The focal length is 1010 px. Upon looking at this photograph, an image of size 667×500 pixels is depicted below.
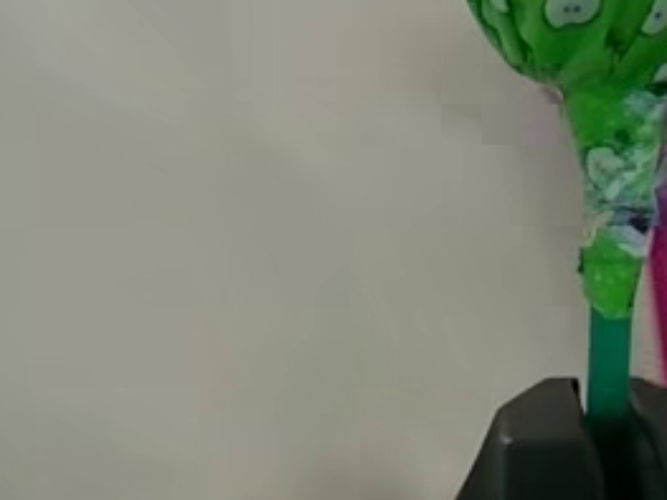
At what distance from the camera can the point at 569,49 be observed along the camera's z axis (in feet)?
0.327

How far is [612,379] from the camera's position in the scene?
8.9 cm

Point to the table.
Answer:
[44,173]

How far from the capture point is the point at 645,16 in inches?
3.81

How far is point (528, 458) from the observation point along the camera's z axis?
7.3cm

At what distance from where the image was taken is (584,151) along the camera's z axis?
101mm
